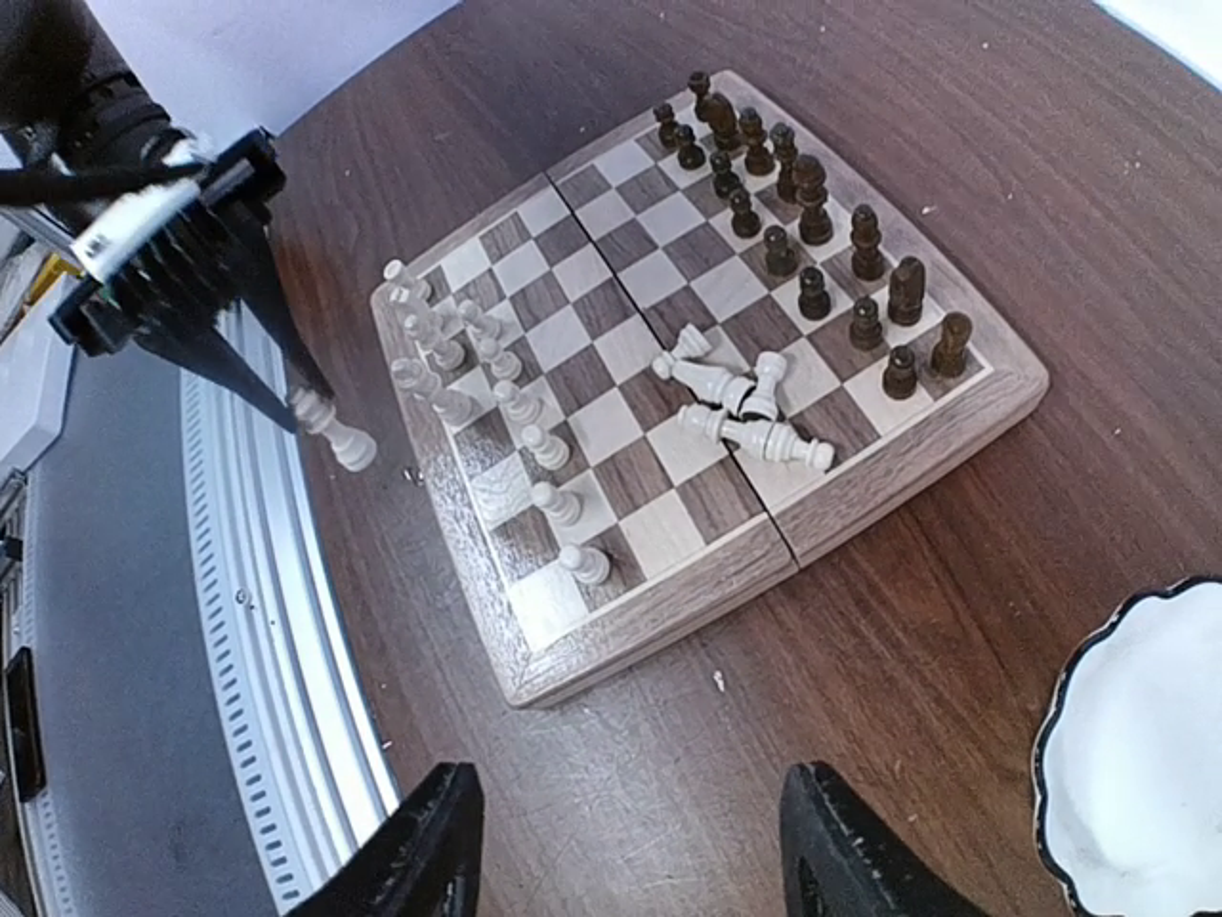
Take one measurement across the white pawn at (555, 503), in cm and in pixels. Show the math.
True span ≈ 2.4 cm
Endpoints: (530, 491), (578, 515)
Span in the image = √((578 − 530)² + (515 − 491)²) = 54 px
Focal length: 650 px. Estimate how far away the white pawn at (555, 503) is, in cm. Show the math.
Distance = focal length × true span / span in the image = 650 × 2.4 / 54 = 28.9 cm
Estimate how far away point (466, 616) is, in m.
0.324
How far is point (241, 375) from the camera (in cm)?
21.0
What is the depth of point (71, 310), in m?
0.163
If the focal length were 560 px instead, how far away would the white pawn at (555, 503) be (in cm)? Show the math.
Distance = focal length × true span / span in the image = 560 × 2.4 / 54 = 24.9 cm
